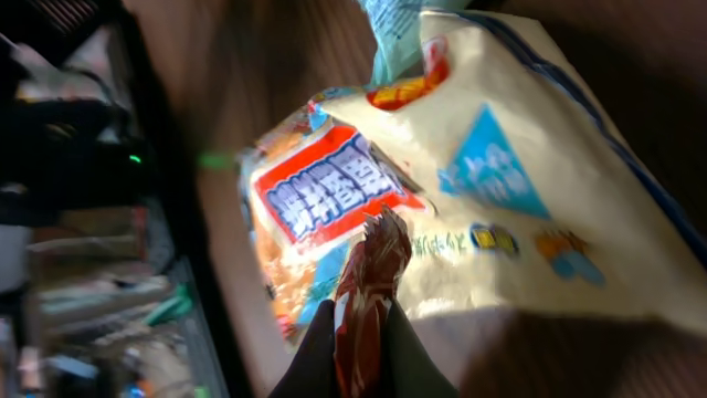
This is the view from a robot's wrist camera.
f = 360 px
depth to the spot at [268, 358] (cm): 27.3
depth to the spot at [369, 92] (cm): 11.4
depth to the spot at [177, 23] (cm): 34.4
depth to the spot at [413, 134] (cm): 10.3
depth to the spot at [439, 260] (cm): 13.5
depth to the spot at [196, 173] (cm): 33.5
